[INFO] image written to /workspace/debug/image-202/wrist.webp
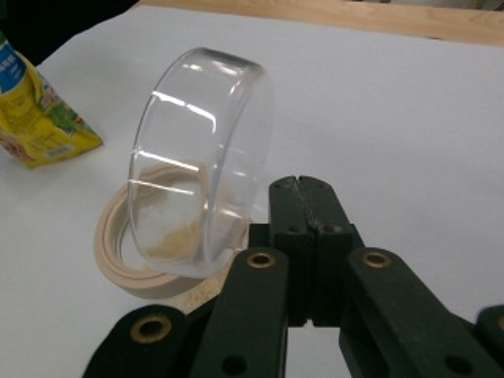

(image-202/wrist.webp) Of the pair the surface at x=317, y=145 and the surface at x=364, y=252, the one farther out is the surface at x=317, y=145.
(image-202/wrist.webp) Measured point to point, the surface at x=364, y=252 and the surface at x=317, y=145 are 23.9 cm apart.
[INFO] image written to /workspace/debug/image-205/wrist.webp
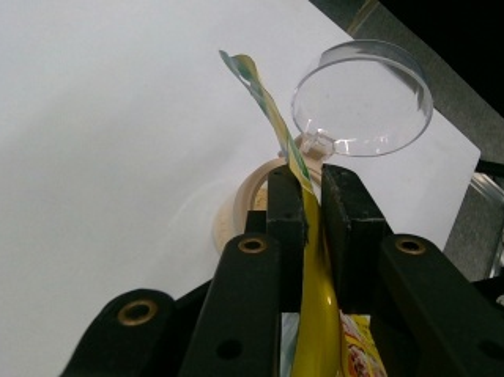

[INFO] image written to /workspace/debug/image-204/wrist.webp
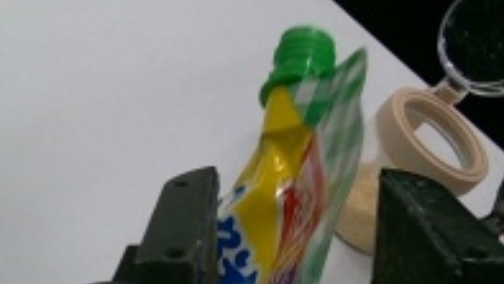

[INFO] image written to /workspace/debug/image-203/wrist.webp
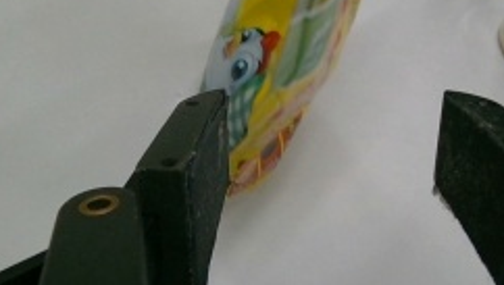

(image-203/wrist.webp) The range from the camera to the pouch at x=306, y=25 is 17.4 cm.
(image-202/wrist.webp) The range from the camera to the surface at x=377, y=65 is 34.2 cm.
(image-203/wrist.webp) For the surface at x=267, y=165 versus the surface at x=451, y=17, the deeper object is the surface at x=451, y=17.
